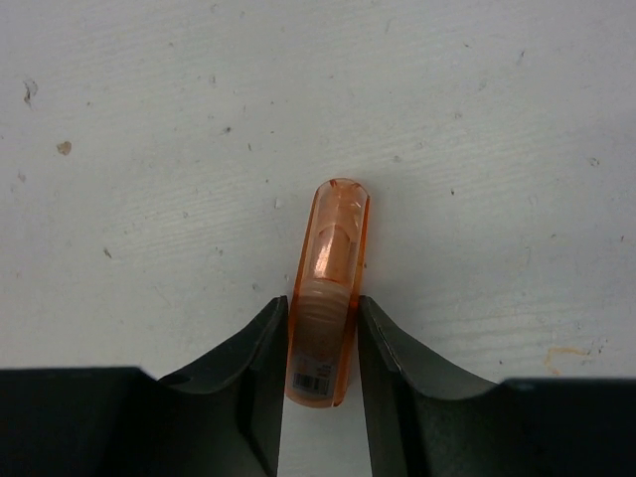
1. Could you estimate how far the point at (x=402, y=128) is from the camera?
0.144 m
2. Could you estimate how far the point at (x=503, y=49) is from the camera?
0.137 m
3. How far do you reckon the point at (x=503, y=49) is from the point at (x=92, y=31)?
0.158 m
4. depth of the point at (x=346, y=286)
0.137 m
5. the depth at the point at (x=274, y=171)?
0.151 m
